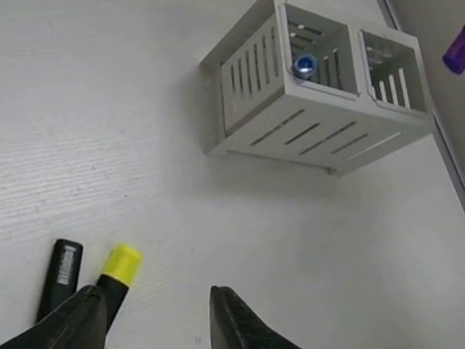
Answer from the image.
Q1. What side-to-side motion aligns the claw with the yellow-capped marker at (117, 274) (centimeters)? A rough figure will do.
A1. left 4 centimeters

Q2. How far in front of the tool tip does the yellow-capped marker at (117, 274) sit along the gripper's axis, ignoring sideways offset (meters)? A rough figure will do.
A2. 0.17 meters

